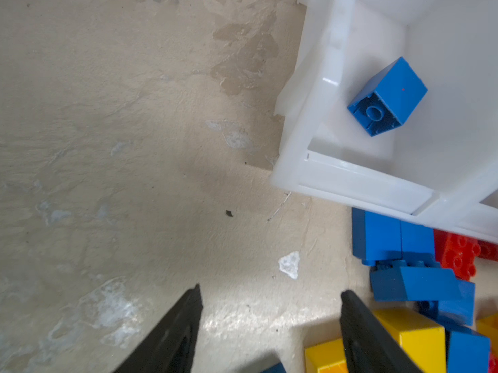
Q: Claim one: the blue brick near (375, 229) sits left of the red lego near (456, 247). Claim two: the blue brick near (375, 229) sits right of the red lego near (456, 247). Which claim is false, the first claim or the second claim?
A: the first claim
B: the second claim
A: B
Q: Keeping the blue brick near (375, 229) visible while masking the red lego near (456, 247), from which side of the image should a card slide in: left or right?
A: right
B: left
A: A
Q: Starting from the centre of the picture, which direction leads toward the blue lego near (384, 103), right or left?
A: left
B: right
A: B
